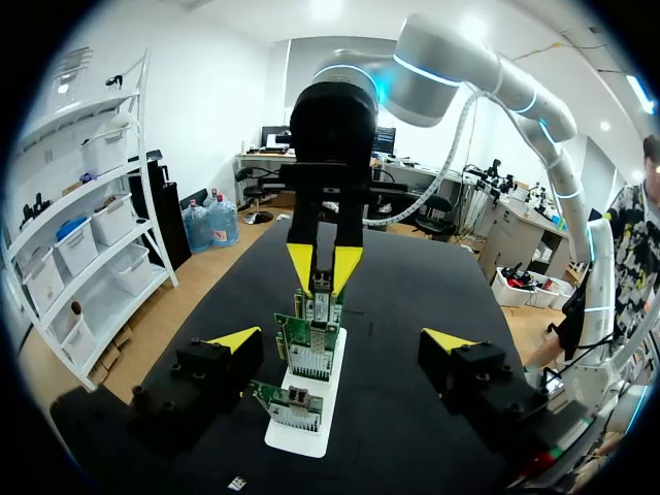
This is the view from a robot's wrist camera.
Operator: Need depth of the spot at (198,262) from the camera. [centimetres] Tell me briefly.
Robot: The spot at (198,262) has a depth from the camera of 162.8 cm.
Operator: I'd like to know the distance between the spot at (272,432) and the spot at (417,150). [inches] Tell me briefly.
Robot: The 3D distance between the spot at (272,432) and the spot at (417,150) comes to 118.4 in.
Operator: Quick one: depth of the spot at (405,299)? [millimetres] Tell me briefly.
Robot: From the lens, the spot at (405,299) is about 453 mm away.
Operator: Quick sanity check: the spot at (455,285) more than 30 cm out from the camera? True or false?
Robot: True
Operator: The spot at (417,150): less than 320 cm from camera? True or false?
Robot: True
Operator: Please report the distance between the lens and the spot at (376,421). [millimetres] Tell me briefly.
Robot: Along the camera's viewing axis, the spot at (376,421) is 231 mm out.
